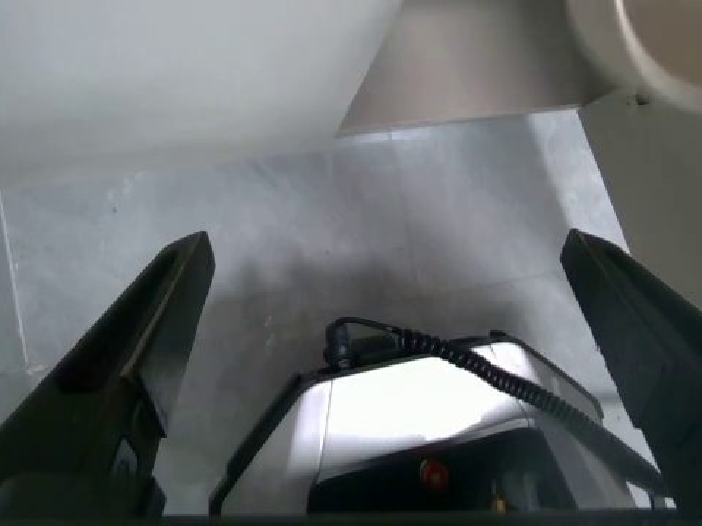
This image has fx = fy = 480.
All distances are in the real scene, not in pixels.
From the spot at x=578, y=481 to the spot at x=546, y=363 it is 13cm.
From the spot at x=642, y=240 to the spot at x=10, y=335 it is 84cm.
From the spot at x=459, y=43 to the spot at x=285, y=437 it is 51cm.
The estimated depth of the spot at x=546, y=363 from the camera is 52cm.
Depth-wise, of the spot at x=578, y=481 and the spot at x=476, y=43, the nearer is the spot at x=578, y=481.
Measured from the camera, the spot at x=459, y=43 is 61cm away.
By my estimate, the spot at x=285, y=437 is 45cm from the camera.
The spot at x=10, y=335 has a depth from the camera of 60cm.
